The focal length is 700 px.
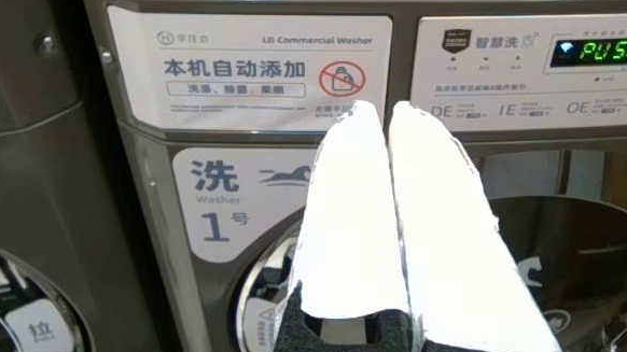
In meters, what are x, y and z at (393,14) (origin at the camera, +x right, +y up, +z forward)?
(0.051, 0.105, 0.454)

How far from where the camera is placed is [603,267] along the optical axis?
74.7cm

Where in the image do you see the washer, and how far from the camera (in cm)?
(601,259), 73.4 cm

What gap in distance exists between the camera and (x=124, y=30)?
1.572ft

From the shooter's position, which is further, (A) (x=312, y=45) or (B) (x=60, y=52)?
(B) (x=60, y=52)

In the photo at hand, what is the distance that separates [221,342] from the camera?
0.768m

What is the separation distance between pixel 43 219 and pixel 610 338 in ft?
2.134

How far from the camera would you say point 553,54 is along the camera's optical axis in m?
0.480

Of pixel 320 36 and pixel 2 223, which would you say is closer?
pixel 320 36

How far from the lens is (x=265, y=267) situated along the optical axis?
2.177 feet

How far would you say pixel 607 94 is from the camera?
0.511 m

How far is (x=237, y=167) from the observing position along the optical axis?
56.5 centimetres

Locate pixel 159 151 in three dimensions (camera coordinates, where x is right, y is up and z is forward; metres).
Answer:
(-0.122, 0.020, 0.558)

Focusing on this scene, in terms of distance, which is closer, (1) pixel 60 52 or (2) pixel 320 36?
(2) pixel 320 36

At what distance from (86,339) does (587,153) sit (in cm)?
55.4

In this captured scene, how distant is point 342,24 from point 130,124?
7.73 inches

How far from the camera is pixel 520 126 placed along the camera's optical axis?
20.81 inches

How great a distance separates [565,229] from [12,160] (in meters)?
0.501
